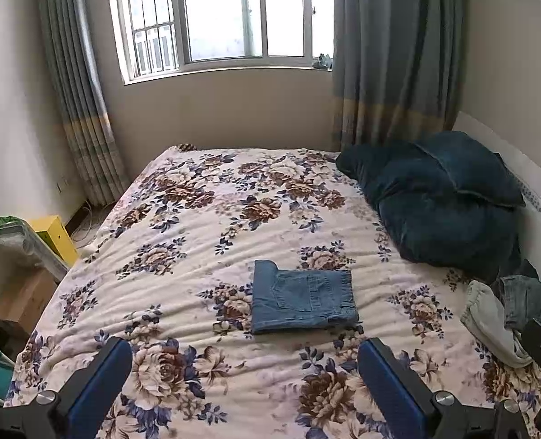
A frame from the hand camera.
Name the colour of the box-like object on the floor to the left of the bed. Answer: The box-like object is yellow.
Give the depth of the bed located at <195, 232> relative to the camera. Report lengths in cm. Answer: Roughly 92.4 centimetres
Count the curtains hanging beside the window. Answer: There are two curtains.
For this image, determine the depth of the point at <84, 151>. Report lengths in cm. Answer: Roughly 154.8 centimetres
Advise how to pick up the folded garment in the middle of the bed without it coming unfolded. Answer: Grip all the layers together.
